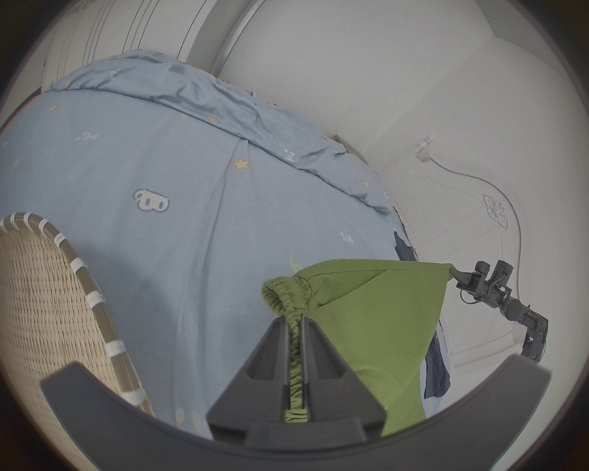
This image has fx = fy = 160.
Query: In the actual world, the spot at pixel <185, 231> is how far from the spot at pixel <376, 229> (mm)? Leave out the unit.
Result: 612
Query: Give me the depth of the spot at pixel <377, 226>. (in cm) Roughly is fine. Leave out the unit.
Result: 61
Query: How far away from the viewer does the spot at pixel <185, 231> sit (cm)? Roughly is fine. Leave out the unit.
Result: 17
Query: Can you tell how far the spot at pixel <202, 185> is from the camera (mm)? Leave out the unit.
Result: 221
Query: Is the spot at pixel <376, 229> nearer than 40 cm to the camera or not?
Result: No.
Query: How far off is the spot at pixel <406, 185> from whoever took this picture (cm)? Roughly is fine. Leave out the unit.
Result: 98
